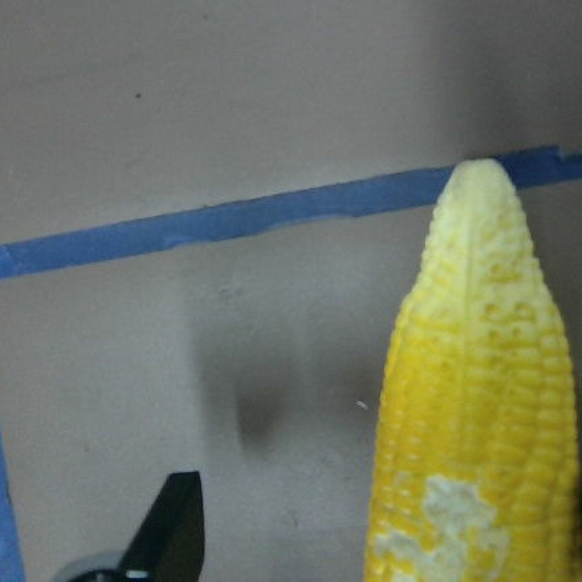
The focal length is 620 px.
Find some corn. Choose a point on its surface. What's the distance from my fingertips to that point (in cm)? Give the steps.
Where the fingertips would meet: pixel (387, 485), depth ≈ 16.0 cm
Corn: pixel (483, 423), depth ≈ 12.9 cm
Ahead = object depth - fingertip depth = 12.9 - 16.0 = -3.1 cm
Right of the fingertips ≈ 1.8 cm
Down from the fingertips ≈ -2.4 cm
Straight-line distance = √(ahead² + right² + down²) = √((-3.1)² + 1.8² + (-2.4)²) = 4.3 cm
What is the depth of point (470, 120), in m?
0.166
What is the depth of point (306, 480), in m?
0.174
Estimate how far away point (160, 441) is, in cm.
17.9
